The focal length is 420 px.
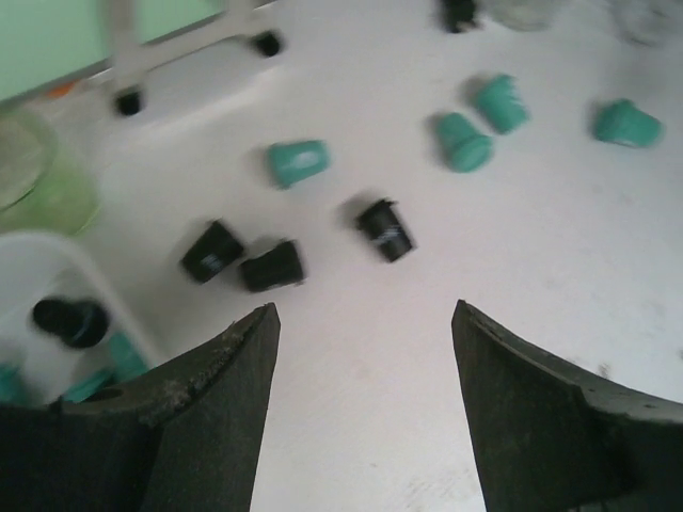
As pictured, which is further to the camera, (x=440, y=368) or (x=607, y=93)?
(x=607, y=93)

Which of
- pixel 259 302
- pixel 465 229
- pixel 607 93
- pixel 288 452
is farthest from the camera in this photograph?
pixel 607 93

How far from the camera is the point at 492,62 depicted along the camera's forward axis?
1.248ft

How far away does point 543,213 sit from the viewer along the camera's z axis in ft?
1.12

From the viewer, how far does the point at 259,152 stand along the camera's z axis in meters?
0.35

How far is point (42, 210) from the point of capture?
267 mm

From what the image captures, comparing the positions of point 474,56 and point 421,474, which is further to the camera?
point 474,56

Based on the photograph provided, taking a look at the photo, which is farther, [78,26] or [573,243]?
[573,243]

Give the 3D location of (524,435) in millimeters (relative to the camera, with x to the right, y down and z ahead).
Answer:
(38, 37, 87)

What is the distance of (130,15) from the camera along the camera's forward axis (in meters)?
0.29

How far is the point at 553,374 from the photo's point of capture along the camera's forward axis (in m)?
0.08

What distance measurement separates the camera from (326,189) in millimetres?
340

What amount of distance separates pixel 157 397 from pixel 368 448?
0.805ft

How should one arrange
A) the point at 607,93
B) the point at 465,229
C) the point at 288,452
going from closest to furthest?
1. the point at 288,452
2. the point at 465,229
3. the point at 607,93

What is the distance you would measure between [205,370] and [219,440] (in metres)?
0.02

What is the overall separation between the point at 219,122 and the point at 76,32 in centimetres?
11.2

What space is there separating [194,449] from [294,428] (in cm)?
22.7

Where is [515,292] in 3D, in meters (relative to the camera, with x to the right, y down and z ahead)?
(0.135, 0.027, 0.324)

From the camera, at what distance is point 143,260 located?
31.7 cm

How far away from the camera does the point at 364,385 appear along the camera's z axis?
30.0cm

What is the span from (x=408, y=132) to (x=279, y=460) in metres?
0.28

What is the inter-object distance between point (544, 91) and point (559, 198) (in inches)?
4.15

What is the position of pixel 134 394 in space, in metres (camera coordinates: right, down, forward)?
(-0.038, 0.025, 0.076)
